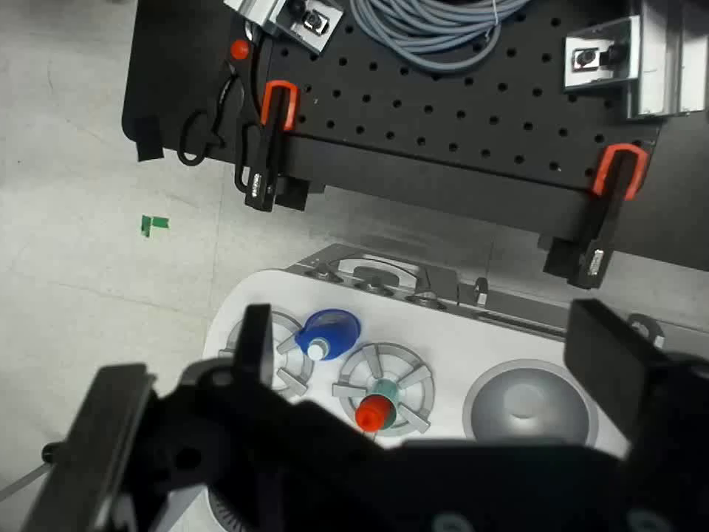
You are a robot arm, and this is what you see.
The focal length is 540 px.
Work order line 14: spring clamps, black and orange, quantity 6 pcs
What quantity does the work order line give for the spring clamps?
6 pcs
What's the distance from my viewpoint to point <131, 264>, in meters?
roughly 1.470 m
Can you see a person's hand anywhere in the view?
No, no hand is visible.
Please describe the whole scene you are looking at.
You are looking down at a white toy kitchen top with two grey burners, a round grey sink, a blue bottle-like object with a white cap, and a red and teal object. Above it is a black perforated table with a coil of grey cable, scissors, metal brackets and two black and orange clamps. Your dark gripper fills the lower part of the view, and the floor is pale grey.
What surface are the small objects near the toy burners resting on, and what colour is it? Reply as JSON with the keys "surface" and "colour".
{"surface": "toy kitchen countertop", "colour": "white"}
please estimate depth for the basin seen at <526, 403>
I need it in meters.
roughly 0.736 m
